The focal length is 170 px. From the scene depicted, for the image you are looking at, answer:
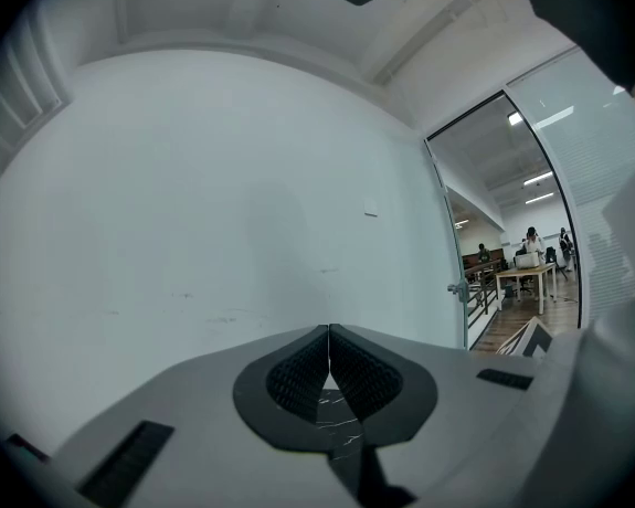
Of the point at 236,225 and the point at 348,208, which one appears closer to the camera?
the point at 236,225

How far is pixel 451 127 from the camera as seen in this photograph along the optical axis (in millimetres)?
1147

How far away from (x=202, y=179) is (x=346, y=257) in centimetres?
64.0

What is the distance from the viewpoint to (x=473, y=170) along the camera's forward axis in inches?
94.21

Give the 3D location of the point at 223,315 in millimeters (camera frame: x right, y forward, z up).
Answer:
(-302, 488, -198)

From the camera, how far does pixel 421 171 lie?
3.811 ft

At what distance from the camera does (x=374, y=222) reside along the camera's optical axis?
818 millimetres

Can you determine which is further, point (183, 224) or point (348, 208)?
point (348, 208)

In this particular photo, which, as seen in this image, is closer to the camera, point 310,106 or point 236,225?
point 236,225

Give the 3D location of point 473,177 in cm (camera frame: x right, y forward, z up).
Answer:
(335.6, 254.2, 165.0)

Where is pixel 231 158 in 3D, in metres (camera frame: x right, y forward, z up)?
(-0.338, 0.554, 0.365)

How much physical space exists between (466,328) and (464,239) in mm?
6510

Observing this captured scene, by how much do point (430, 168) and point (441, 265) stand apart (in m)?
0.94

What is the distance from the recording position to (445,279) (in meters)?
1.07

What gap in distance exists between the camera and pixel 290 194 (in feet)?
2.11

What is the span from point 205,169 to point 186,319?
516 millimetres

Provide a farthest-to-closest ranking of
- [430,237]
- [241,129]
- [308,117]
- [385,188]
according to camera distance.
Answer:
[430,237] > [385,188] > [308,117] > [241,129]

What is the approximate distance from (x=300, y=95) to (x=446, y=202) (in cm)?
146.3

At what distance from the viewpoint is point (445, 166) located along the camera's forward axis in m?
1.98

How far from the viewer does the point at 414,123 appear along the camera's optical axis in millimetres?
1379

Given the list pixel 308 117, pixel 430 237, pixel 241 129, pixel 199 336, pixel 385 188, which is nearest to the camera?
pixel 199 336

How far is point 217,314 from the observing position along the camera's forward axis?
1.575ft

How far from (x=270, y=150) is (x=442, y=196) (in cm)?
151.0
